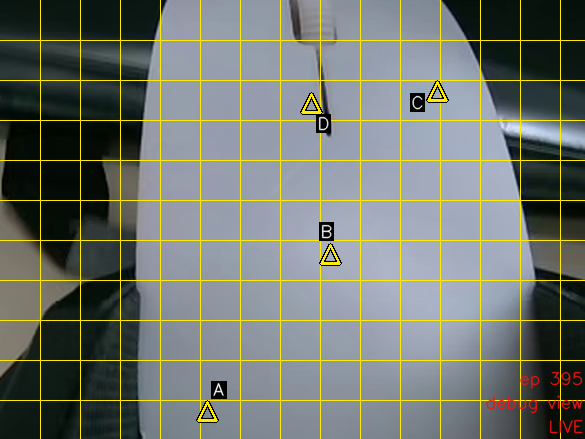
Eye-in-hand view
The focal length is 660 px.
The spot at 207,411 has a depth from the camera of 8.3cm.
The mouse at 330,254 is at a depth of 8.9cm.
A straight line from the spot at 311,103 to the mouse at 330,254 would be 2.5cm long.
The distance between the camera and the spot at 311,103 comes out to 10.1cm.
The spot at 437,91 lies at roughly 10.4cm from the camera.
